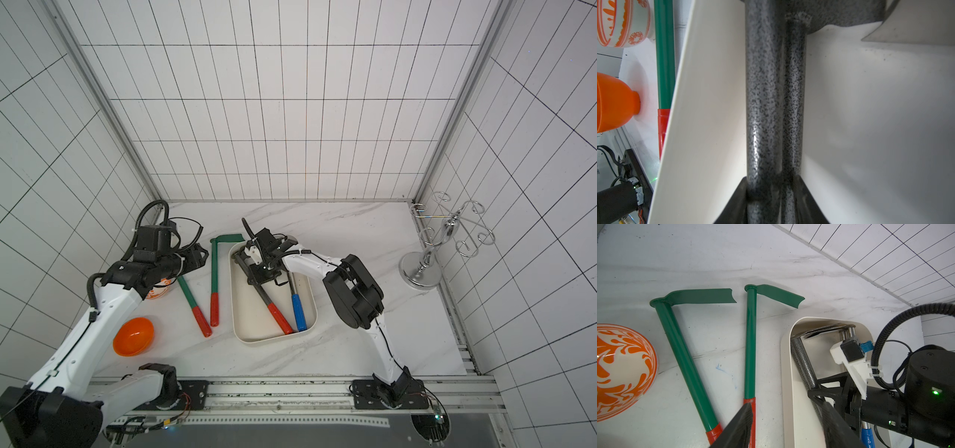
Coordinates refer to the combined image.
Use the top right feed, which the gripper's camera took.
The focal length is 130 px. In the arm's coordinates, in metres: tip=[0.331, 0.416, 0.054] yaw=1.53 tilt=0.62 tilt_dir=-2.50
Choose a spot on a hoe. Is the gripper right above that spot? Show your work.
Hoe: pixel (763, 96)
Where the gripper would land: (772, 183)
Gap right in the picture ≈ 0.010 m (measured in the arm's xy plane; from this camera angle, the point appears left of the landing spot)
Gap up in the picture ≈ 0.056 m
Picture right, in the arm's axes = (cos(yaw), sin(yaw)) = (cos(1.53), sin(1.53)) = (0.041, 0.999)
Picture up, in the arm's axes = (-sin(yaw), cos(yaw)) = (-0.999, 0.041)
Move = gap right × picture right + gap up × picture up = 0.010 × (0.041, 0.999) + 0.056 × (-0.999, 0.041) = (-0.056, 0.012) m
New position = tip + move = (0.331, 0.416) + (-0.056, 0.012) = (0.275, 0.428) m
Length of the move = √((-0.056)² + 0.012²) = 0.057 m
Lined up (within 0.02 m)? 0.057 ≥ 0.02, so no
